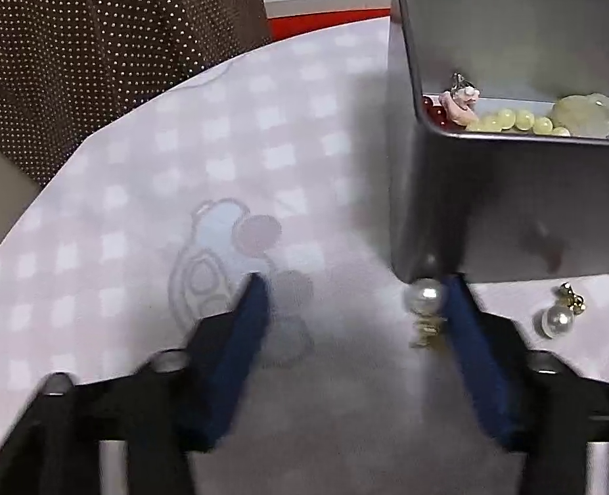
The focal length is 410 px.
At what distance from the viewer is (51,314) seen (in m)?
0.132

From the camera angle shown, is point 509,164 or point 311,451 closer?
point 509,164

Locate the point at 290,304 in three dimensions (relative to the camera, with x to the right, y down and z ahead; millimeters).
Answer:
(-5, 18, 127)

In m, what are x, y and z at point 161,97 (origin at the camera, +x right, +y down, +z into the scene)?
(-0.073, -0.072, 0.184)

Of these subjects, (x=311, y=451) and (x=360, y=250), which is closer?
(x=311, y=451)

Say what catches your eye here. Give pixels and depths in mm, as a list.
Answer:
- table (94, 223): 151 mm
- metal tin (554, 210): 83 mm

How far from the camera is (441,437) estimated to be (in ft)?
0.333

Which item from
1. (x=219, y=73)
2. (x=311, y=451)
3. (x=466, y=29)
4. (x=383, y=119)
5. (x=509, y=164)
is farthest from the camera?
(x=219, y=73)

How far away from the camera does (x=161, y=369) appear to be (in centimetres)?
8.2

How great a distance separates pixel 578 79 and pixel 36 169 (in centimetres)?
83.6

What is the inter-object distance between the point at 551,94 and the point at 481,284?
104mm

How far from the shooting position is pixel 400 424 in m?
0.105

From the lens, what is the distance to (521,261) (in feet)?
0.351

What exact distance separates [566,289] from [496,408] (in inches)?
2.73

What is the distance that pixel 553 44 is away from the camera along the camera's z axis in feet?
0.422

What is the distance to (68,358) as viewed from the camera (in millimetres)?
123

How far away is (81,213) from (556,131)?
20.8cm

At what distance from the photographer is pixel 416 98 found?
0.251ft
